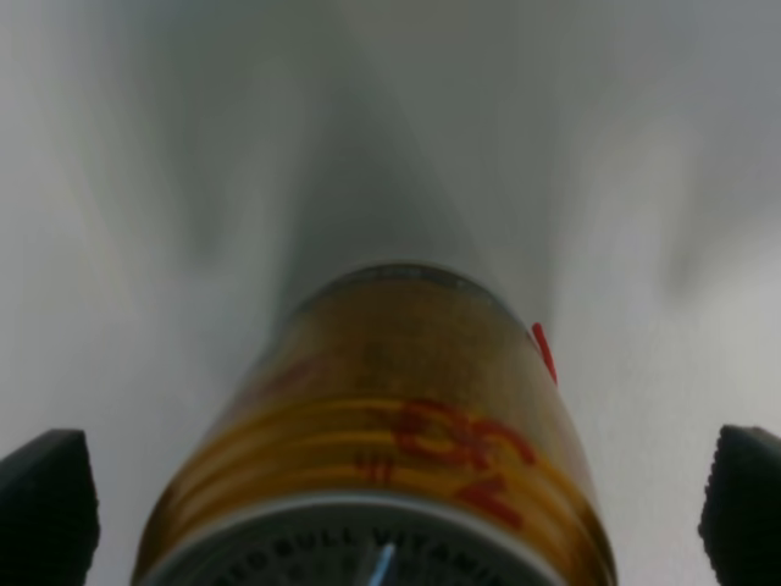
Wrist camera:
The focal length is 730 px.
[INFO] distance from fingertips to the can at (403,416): 4.3 cm.
